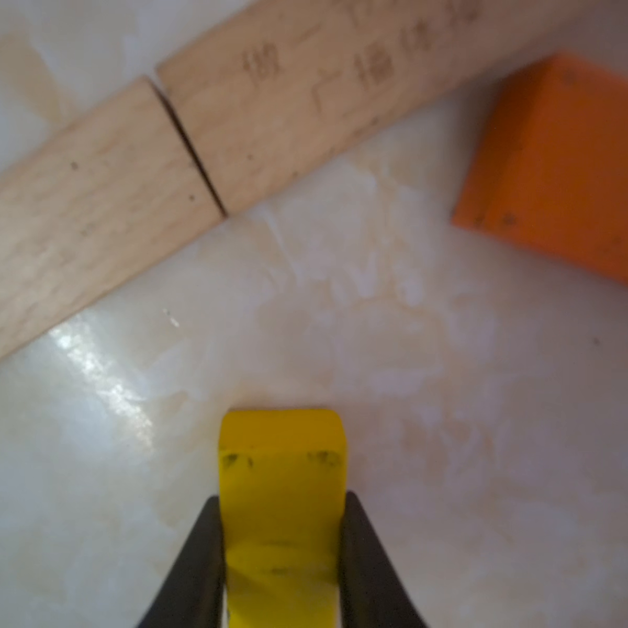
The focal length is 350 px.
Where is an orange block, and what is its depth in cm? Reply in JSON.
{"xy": [613, 179], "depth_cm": 6.4}
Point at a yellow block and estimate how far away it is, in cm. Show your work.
Pixel: (281, 452)
Opposite edges: (221, 518), (341, 518)
Size in pixels = 341 - 221 = 120 px
Actual size ~ 2.7 cm
Depth = focal length * actual size / size in pixels = 350 * 2.7 / 120 = 7.9 cm
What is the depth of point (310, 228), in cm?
7.6
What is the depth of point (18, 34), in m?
0.065
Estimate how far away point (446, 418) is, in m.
0.094
